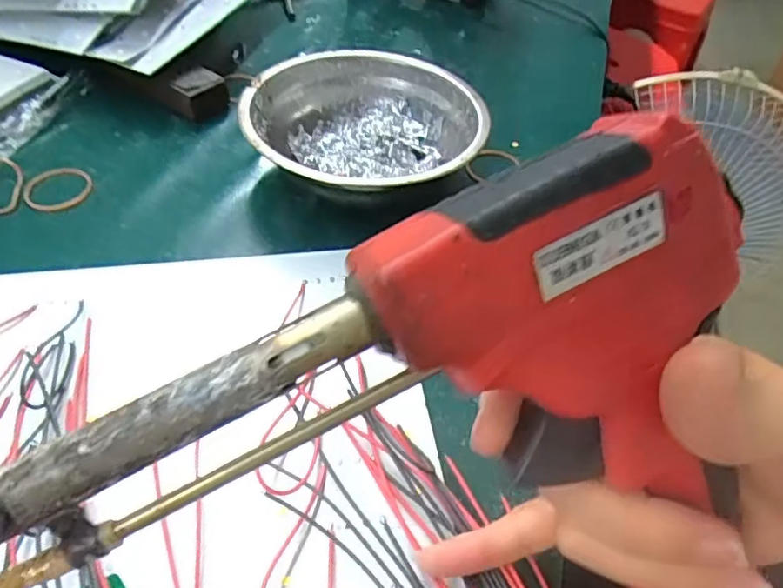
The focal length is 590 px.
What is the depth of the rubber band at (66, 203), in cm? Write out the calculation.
Edges: (22, 196), (93, 183)
Actual span ≈ 3.8 cm
Span in the image = √((93 − 22)² + (196 − 183)²) = 72 px
Distance from the camera = focal length × actual span ÷ span in the image = 590 × 3.8 ÷ 72 = 31.1 cm
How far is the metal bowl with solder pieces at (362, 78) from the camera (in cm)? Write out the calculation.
Edges: (238, 103), (490, 131)
Actual span ≈ 13.9 cm
Span in the image = √((490 − 238)² + (131 − 103)²) = 254 px
Distance from the camera = focal length × actual span ÷ span in the image = 590 × 13.9 ÷ 254 = 32.3 cm
